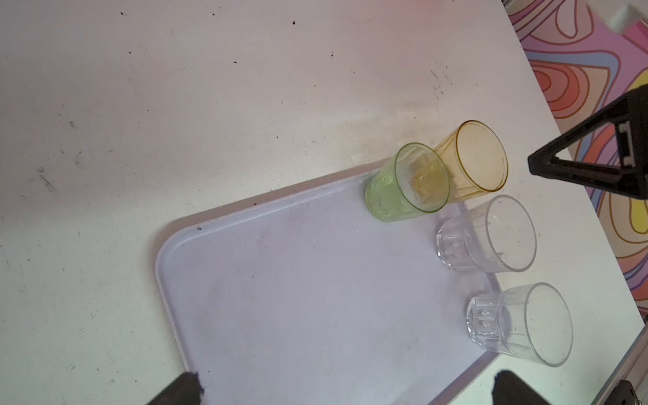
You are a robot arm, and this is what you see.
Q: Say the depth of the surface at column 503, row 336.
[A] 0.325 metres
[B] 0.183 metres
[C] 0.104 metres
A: A
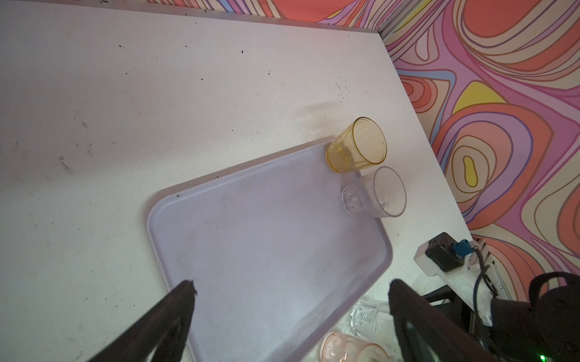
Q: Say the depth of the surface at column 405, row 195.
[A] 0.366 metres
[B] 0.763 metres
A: A
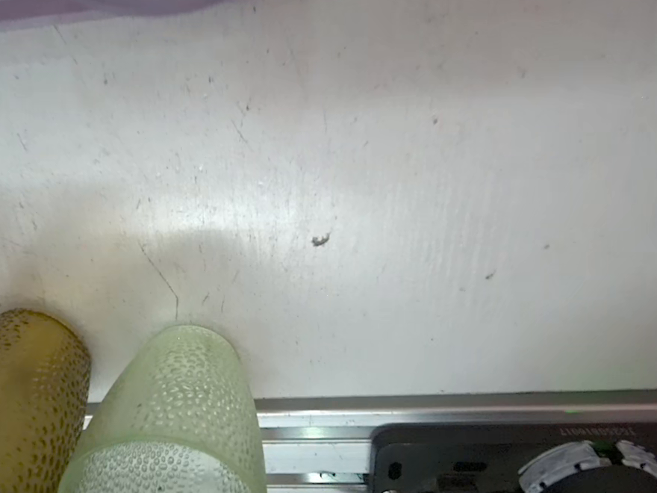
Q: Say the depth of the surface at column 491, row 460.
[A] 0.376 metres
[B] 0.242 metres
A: B
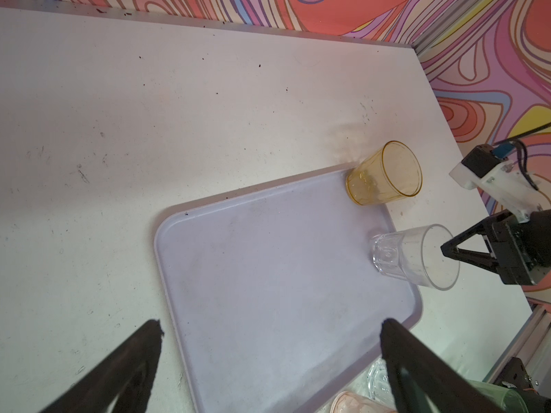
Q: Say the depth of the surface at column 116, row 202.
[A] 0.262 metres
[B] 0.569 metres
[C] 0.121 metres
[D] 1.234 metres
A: A
